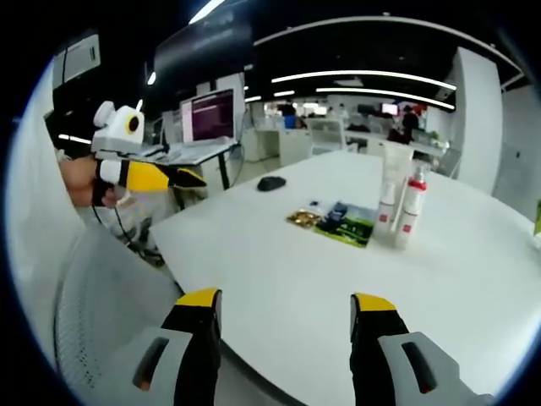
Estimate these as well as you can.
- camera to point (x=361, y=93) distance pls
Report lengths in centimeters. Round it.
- 372 centimeters
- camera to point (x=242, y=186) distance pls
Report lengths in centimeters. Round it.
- 61 centimeters
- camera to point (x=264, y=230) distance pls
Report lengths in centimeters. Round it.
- 37 centimeters
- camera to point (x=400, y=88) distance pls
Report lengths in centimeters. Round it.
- 307 centimeters
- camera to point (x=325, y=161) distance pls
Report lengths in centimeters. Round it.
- 87 centimeters
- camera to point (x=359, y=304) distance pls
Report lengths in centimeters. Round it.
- 9 centimeters
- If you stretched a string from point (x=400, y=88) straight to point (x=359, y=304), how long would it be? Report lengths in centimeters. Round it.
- 537 centimeters
